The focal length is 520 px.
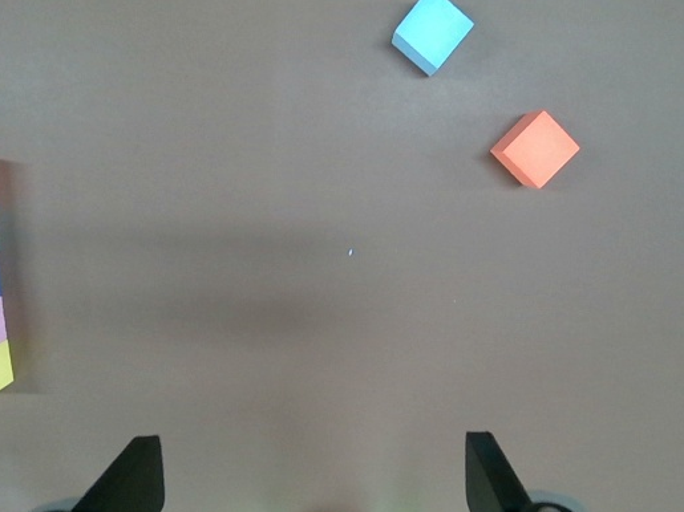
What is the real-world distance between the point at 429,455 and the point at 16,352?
573mm

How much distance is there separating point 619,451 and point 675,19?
54.8 centimetres

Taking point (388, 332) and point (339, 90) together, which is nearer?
point (339, 90)

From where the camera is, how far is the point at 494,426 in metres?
0.686

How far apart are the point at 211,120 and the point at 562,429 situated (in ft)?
1.984

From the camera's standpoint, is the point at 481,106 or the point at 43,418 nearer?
the point at 481,106

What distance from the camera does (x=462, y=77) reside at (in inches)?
23.57

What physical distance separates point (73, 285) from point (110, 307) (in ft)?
0.178

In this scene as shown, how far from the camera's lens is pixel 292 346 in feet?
2.205

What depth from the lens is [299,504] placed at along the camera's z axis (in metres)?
0.718

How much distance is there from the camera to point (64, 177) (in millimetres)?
637

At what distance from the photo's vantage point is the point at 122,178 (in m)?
0.635

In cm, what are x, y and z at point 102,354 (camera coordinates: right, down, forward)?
(-31.7, 13.1, 68.3)

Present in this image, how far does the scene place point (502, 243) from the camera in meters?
0.636

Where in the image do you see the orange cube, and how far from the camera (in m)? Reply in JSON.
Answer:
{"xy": [535, 150], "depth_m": 0.554}

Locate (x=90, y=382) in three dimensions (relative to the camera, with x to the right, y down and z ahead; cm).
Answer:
(-33.8, 17.1, 69.2)

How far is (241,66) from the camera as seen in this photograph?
1.983 feet
